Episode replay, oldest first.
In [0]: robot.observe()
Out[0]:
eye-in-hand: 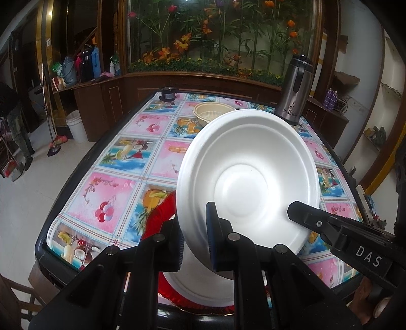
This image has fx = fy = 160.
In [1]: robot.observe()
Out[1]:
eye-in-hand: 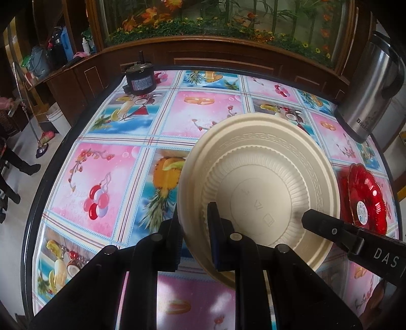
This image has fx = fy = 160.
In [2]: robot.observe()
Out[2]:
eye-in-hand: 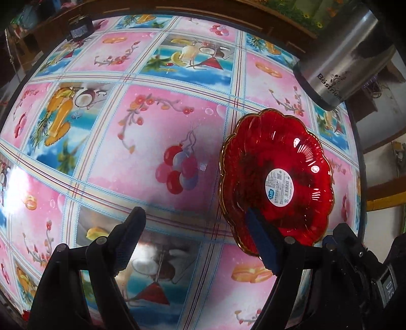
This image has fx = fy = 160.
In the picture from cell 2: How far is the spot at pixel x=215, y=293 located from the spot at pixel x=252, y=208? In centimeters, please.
about 10.3 centimeters
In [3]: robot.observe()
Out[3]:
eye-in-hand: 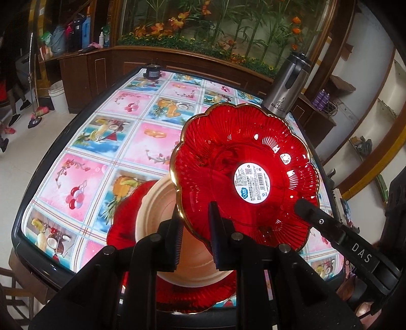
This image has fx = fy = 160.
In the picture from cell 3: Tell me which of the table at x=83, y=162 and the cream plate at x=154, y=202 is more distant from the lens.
the table
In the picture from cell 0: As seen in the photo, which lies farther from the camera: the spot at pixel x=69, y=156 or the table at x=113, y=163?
the spot at pixel x=69, y=156
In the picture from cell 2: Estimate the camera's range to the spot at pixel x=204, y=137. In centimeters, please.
about 16.0 centimeters
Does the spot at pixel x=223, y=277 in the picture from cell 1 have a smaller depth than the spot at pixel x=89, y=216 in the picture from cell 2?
yes
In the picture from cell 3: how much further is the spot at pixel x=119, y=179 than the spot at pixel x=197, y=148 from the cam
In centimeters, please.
about 13.0 centimeters
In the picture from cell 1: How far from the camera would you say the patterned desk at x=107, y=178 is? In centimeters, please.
about 18.0 centimeters
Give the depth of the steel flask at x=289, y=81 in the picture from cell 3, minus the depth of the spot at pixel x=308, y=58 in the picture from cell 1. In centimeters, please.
-26.7 centimeters
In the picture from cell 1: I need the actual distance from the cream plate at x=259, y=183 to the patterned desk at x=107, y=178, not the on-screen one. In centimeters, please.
about 18.2 centimeters
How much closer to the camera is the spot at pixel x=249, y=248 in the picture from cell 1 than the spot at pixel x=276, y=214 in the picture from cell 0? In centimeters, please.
6.8 centimeters
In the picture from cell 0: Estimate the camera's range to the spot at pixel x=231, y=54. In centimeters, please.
about 110.8 centimeters
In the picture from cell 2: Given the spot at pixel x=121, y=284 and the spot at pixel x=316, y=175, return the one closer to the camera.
the spot at pixel x=121, y=284
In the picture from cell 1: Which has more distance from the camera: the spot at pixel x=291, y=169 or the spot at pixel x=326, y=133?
the spot at pixel x=326, y=133
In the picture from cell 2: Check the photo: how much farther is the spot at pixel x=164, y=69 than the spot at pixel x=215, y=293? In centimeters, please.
about 6.0 centimeters
